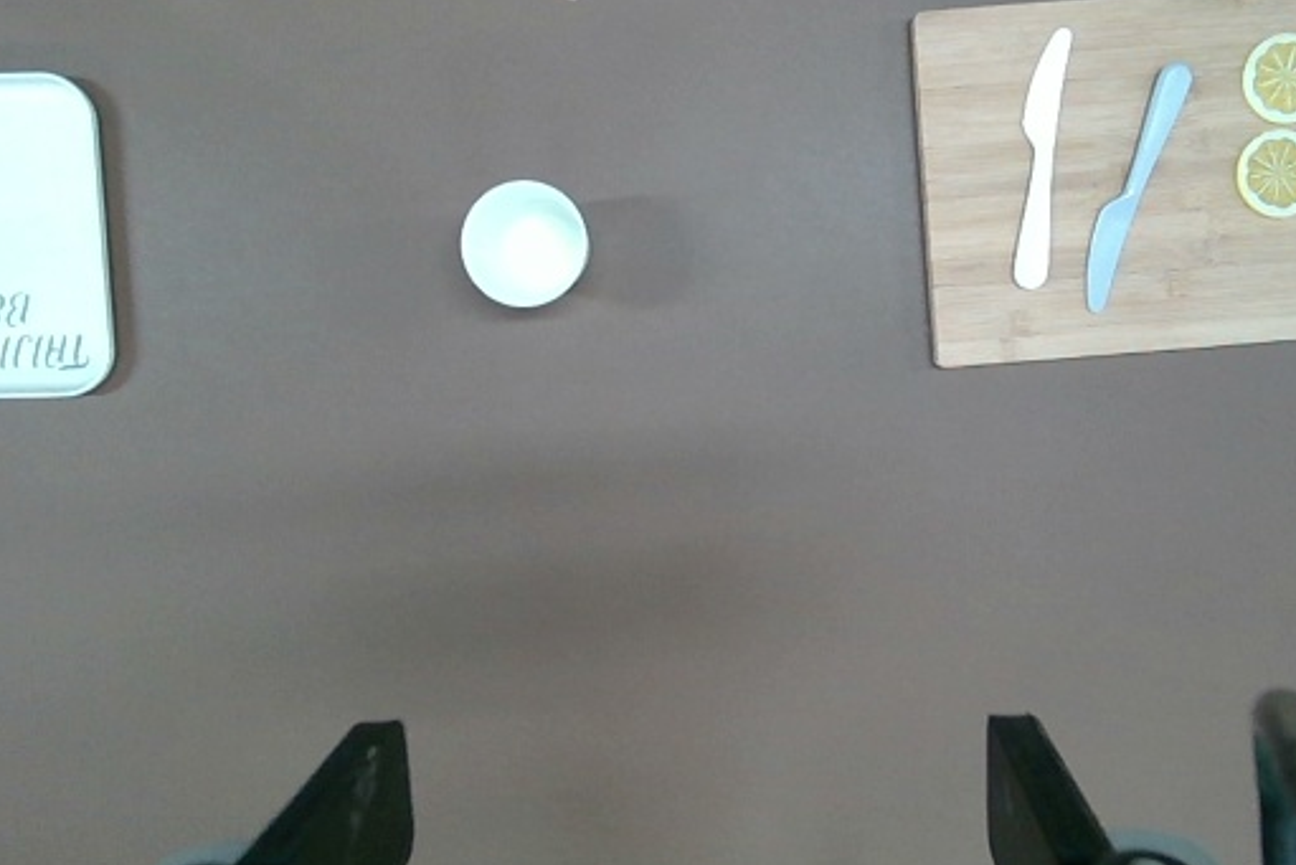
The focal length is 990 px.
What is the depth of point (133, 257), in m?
0.677
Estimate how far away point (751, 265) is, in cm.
67.7
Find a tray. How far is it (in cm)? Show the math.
Location: (21, 229)
Endpoints: (31, 72), (31, 399)
Apparent size = 399 - 72 = 327 px
Real size ≈ 22.5 cm
Depth = focal length × real size / apparent size = 990 × 22.5 / 327 = 68.1 cm
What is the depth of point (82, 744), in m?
0.703
